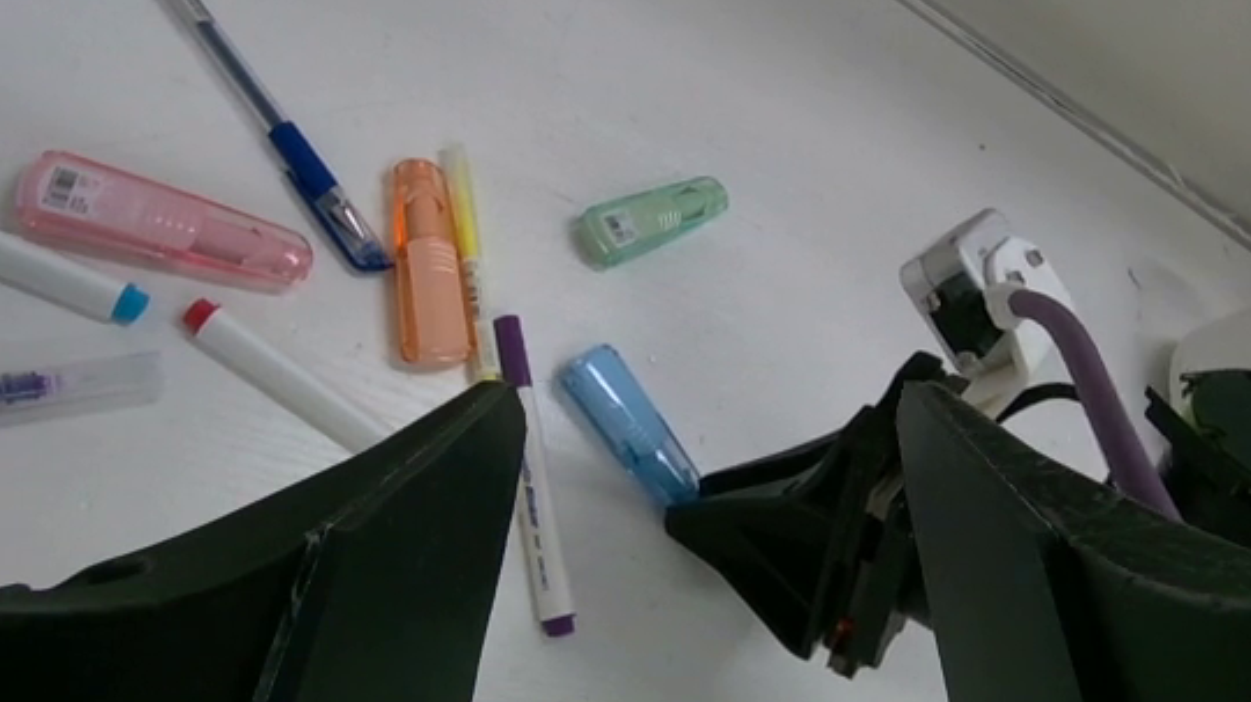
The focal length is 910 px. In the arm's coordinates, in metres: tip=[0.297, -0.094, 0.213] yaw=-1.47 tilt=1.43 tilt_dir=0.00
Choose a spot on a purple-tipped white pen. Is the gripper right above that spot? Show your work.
Purple-tipped white pen: pixel (533, 506)
Spot straight below the gripper: (371, 598)
Offset right in the picture ≈ 0.050 m
Offset up in the picture ≈ 0.039 m
Picture right, in the arm's axes = (cos(yaw), sin(yaw)) = (cos(-1.47), sin(-1.47)) = (0.101, -0.995)
Picture up, in the arm's axes = (-sin(yaw), cos(yaw)) = (0.995, 0.101)
Move = offset right × picture right + offset up × picture up = 0.050 × (0.101, -0.995) + 0.039 × (0.995, 0.101) = (0.044, -0.046) m
Target = tip + move = (0.297, -0.094) + (0.044, -0.046) = (0.341, -0.140) m
Length of the move = √(0.044² + (-0.046)²) = 0.064 m
Lined up (within 0.02 m)? 0.064 ≥ 0.02, so no
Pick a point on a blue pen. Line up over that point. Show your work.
Blue pen: pixel (306, 170)
Spot straight below the gripper: (371, 598)
Offset right in the picture ≈ -0.055 m
Offset up in the picture ≈ 0.144 m
Picture right, in the arm's axes = (cos(yaw), sin(yaw)) = (cos(-1.47), sin(-1.47)) = (0.101, -0.995)
Picture up, in the arm's axes = (-sin(yaw), cos(yaw)) = (0.995, 0.101)
Move = offset right × picture right + offset up × picture up = -0.055 × (0.101, -0.995) + 0.144 × (0.995, 0.101) = (0.138, 0.069) m
Target = tip + move = (0.297, -0.094) + (0.138, 0.069) = (0.435, -0.025) m
Length of the move = √(0.138² + 0.069²) = 0.154 m
Lined up before the move (within 0.02 m)? 0.154 ≥ 0.02, so no
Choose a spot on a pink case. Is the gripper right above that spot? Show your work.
Pink case: pixel (84, 205)
Spot straight below the gripper: (371, 598)
Offset right in the picture ≈ -0.112 m
Offset up in the picture ≈ 0.104 m
Picture right, in the arm's axes = (cos(yaw), sin(yaw)) = (cos(-1.47), sin(-1.47)) = (0.101, -0.995)
Picture up, in the arm's axes = (-sin(yaw), cos(yaw)) = (0.995, 0.101)
Move = offset right × picture right + offset up × picture up = -0.112 × (0.101, -0.995) + 0.104 × (0.995, 0.101) = (0.092, 0.122) m
Target = tip + move = (0.297, -0.094) + (0.092, 0.122) = (0.389, 0.028) m
Length of the move = √(0.092² + 0.122²) = 0.153 m
Lined up (within 0.02 m)? 0.153 ≥ 0.02, so no
